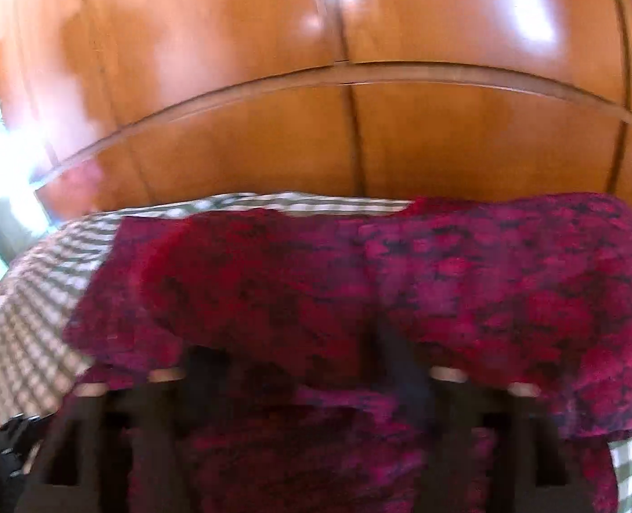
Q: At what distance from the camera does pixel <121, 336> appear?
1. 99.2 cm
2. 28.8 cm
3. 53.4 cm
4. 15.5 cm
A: 4.
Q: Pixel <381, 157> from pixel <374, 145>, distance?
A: 1.7 cm
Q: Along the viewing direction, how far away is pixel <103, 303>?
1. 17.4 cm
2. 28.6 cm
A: 1.
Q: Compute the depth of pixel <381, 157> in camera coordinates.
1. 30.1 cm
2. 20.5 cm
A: 1.
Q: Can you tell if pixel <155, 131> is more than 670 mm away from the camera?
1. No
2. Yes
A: 1.
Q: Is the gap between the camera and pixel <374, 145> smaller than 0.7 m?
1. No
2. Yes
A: 2.
